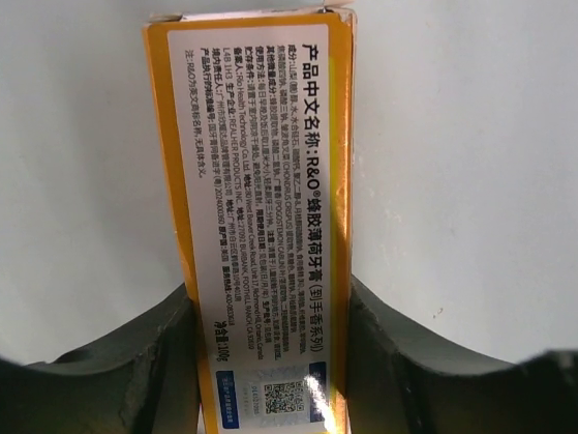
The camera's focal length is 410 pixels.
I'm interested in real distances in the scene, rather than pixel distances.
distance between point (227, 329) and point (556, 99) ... 0.139 m
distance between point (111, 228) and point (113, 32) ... 0.063 m
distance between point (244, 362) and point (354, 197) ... 0.070 m
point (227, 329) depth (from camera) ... 0.113 m
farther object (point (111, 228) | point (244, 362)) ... Point (111, 228)
